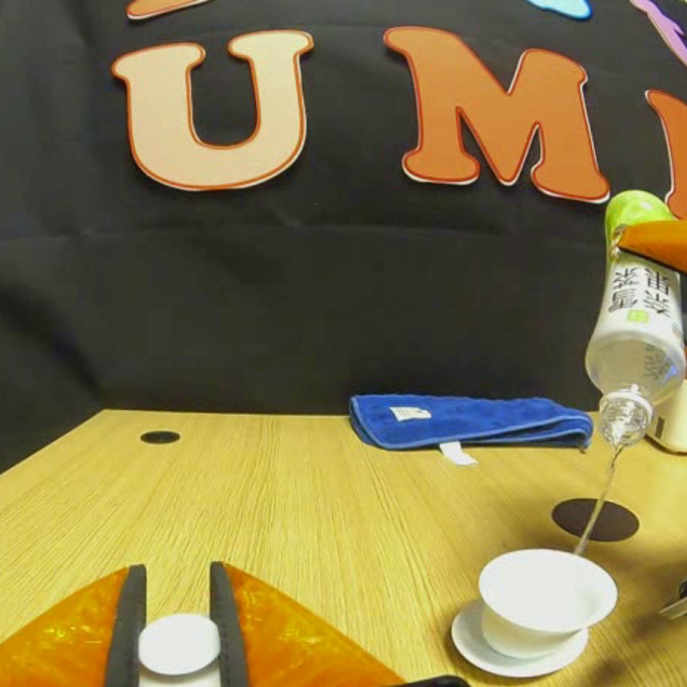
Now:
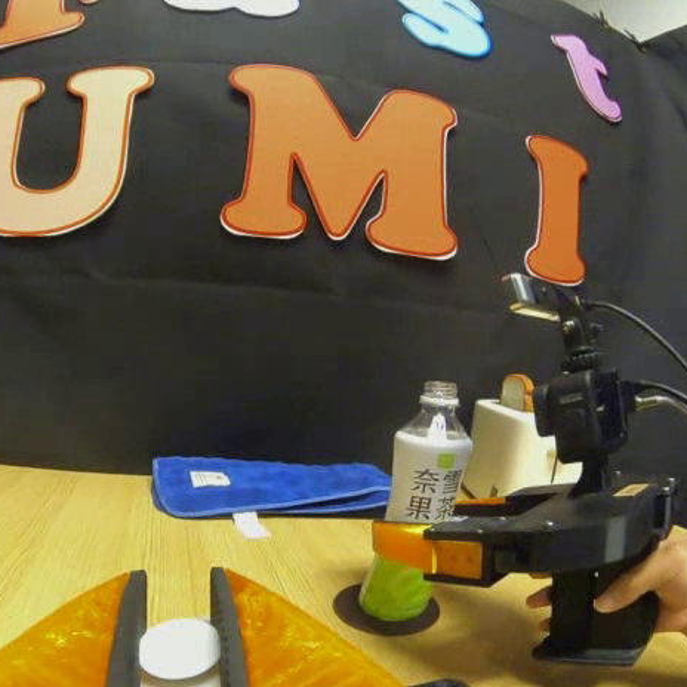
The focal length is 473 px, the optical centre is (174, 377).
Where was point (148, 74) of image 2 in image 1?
[306, 37]
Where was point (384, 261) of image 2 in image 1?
[549, 204]
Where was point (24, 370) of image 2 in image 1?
[226, 319]
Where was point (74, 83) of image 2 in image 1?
[235, 47]
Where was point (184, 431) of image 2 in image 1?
[382, 369]
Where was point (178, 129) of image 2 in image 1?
[343, 87]
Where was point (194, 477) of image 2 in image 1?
[395, 412]
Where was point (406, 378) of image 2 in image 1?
[580, 313]
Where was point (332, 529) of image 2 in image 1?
[528, 456]
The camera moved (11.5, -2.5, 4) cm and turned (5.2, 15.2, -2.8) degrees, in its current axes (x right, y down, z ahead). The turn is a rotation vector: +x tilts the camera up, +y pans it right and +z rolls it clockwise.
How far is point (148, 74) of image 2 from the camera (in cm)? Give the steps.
Same point in image 1: (306, 37)
Lens distortion: too large to triangulate
Depth ≈ 58.4 cm
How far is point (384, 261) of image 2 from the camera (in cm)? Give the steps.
Same point in image 1: (549, 204)
Lens distortion: too large to triangulate
Depth ≈ 62.7 cm
